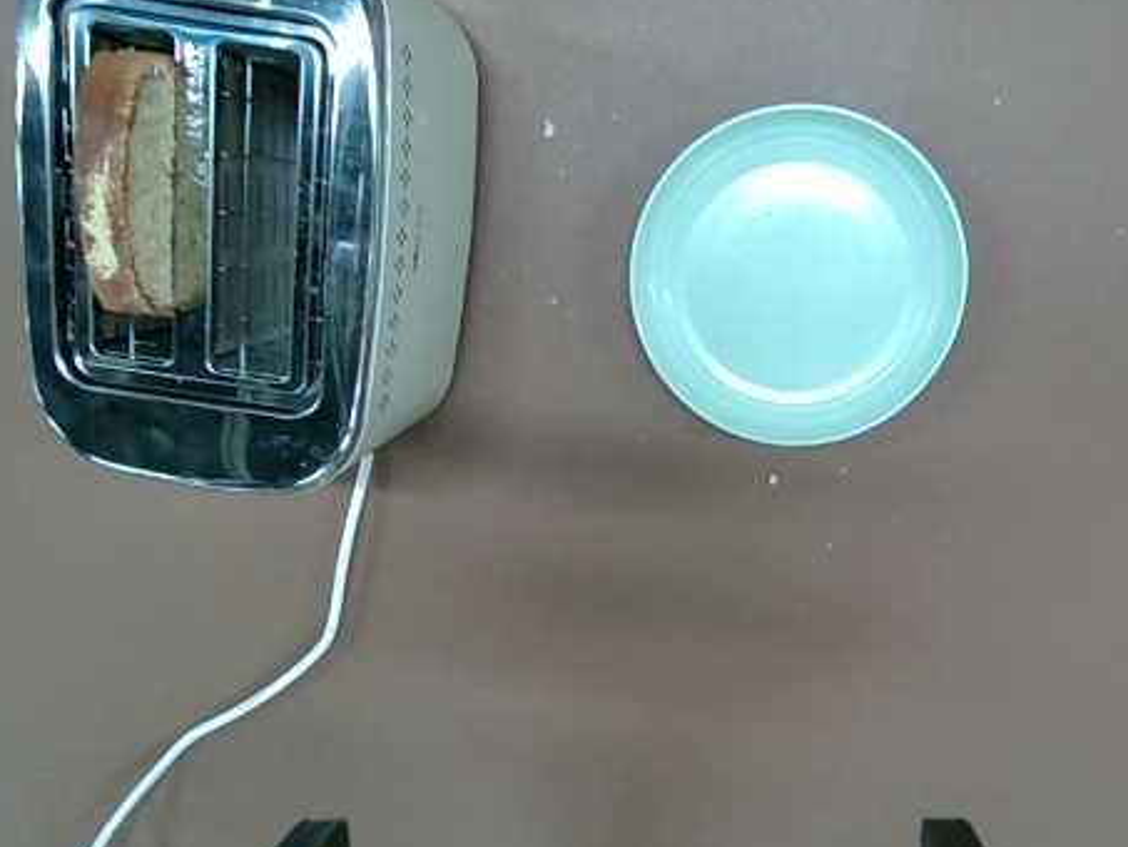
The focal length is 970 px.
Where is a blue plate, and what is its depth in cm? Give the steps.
Position in the image: (800, 252)
Opposite edges: (799, 105), (799, 444)
Apparent size = 444 - 105 = 339 px
Actual size: about 19.8 cm
Distance from the camera = focal length * actual size / apparent size = 970 * 19.8 / 339 = 56.7 cm
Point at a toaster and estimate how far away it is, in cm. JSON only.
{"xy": [329, 83], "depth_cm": 39.6}
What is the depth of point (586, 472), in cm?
62.7
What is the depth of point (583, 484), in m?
0.63
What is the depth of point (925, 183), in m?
0.56
